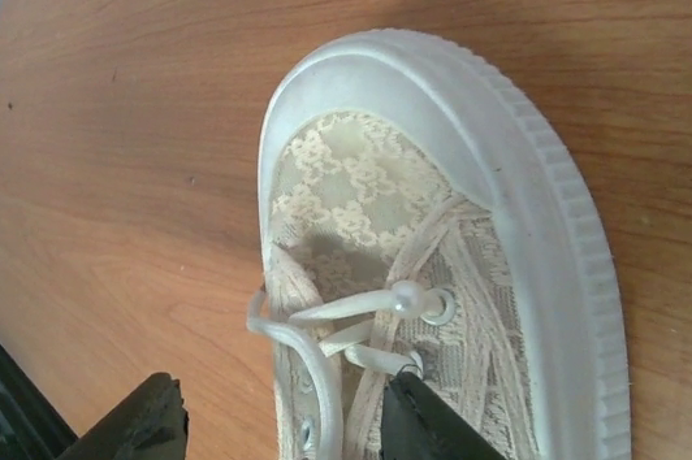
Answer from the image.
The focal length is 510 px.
I need to point straight at the shoe located at (436, 247). How much left/right, how much up/down? Right 3.8 cm, up 1.1 cm
if the hand moves 2 cm straight ahead, does it still fall short of the shoe located at (436, 247)
True or false? True
